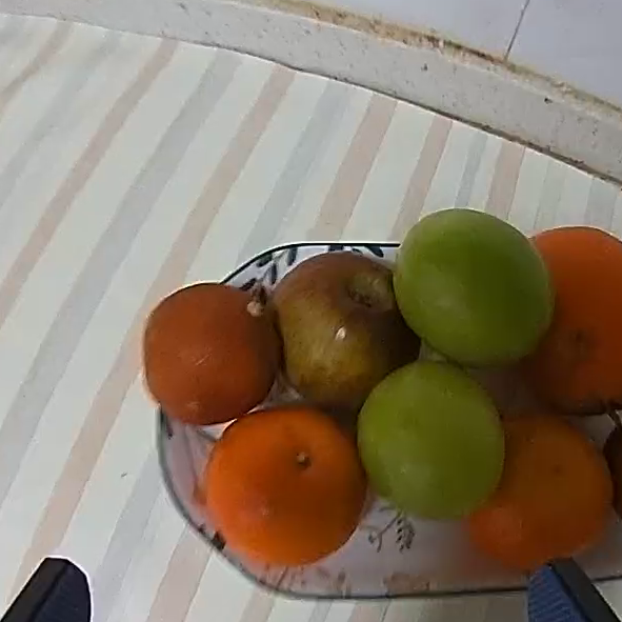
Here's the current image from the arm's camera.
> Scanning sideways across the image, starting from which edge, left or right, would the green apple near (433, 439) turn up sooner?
right
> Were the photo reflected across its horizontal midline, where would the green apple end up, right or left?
right
